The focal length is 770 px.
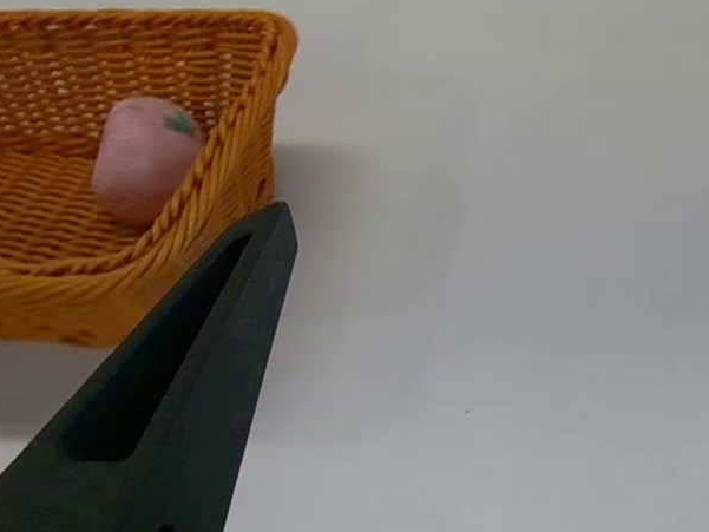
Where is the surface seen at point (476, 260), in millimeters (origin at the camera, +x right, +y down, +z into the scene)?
(57, -3, 347)

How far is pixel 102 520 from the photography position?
7.3cm

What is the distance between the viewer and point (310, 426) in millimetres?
300

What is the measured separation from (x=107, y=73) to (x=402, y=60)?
167 millimetres

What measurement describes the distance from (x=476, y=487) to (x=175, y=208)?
157 mm

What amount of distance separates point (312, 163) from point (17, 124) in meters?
0.171

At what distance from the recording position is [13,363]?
0.343 meters

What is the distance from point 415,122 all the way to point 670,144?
137mm

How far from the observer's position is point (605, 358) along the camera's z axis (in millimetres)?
303

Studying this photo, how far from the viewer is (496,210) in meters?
0.367

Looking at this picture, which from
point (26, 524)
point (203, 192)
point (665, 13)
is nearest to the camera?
point (26, 524)

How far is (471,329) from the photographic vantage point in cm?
32.1

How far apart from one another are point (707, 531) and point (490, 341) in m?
0.112

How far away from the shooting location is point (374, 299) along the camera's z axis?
339mm

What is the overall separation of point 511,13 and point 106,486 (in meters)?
0.467

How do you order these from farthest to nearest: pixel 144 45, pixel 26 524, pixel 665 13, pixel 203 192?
pixel 665 13, pixel 144 45, pixel 203 192, pixel 26 524

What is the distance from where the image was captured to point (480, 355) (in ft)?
1.020

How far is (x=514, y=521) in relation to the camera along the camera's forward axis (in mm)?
263

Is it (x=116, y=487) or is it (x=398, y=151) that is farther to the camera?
(x=398, y=151)

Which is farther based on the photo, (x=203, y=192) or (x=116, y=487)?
(x=203, y=192)

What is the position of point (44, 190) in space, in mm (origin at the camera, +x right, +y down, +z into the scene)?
(-161, -40, 417)

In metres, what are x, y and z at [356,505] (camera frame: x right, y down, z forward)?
(0.002, 0.086, 0.275)

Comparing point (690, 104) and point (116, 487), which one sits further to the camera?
point (690, 104)
